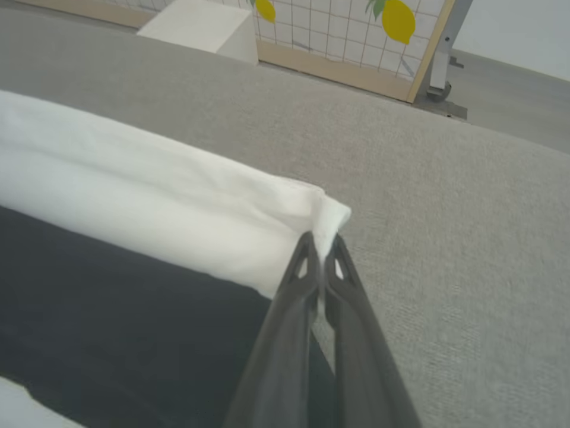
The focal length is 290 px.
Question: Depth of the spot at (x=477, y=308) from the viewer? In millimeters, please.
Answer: 188

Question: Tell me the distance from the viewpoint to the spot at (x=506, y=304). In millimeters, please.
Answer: 190

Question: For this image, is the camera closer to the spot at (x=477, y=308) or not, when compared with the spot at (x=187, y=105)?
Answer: yes

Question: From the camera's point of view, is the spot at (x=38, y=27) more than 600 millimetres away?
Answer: no

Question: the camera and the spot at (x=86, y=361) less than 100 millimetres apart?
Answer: no

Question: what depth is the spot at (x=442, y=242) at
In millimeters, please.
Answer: 210

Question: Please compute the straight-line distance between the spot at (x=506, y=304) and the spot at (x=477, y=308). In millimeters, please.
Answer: 23

